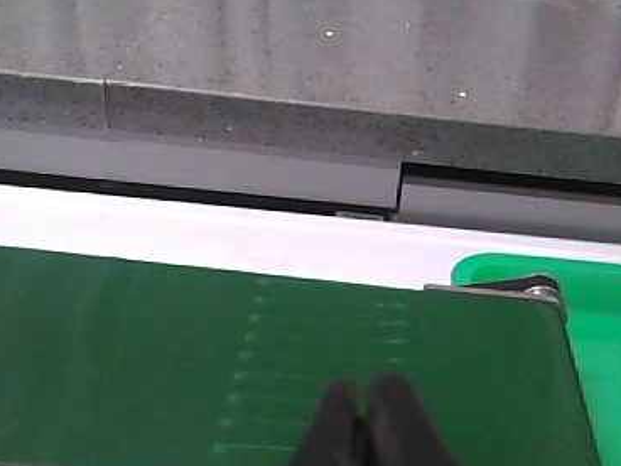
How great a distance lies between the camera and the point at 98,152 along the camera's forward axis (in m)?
0.646

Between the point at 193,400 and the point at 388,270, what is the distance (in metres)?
0.246

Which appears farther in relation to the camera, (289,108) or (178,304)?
(289,108)

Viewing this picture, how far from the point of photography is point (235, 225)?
0.633 m

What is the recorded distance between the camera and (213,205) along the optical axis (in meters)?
0.665

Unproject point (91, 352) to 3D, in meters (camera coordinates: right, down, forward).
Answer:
(-0.102, 0.056, 0.399)

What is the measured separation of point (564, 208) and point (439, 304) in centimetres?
23.7

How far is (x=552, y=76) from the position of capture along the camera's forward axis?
0.689 meters

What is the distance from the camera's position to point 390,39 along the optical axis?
740 millimetres

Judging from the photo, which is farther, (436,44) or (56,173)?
(436,44)

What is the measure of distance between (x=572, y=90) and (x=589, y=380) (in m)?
0.266

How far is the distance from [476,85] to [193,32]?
0.805 feet

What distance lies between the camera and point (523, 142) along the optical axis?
1.969ft

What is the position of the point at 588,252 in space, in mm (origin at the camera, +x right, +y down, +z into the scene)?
(213, 15, 628)

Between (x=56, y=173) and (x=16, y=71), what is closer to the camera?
(x=16, y=71)

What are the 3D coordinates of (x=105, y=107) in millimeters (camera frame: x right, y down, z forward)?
(-149, -92, 616)

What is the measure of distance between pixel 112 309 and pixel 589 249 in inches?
14.89

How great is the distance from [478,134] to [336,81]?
12.0 centimetres

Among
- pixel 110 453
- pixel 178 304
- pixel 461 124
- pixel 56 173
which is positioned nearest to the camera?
pixel 110 453

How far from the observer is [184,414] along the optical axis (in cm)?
36.7

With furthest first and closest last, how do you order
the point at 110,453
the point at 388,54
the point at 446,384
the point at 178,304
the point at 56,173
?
the point at 388,54 → the point at 56,173 → the point at 178,304 → the point at 446,384 → the point at 110,453

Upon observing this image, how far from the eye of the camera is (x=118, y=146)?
641 millimetres

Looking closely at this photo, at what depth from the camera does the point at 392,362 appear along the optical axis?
1.326 feet
